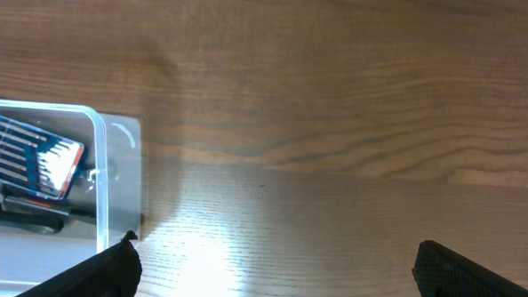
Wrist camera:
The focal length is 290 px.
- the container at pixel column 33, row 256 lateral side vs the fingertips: left
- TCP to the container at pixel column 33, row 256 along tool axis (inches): 8
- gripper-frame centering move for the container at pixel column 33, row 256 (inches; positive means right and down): (-13, 8)
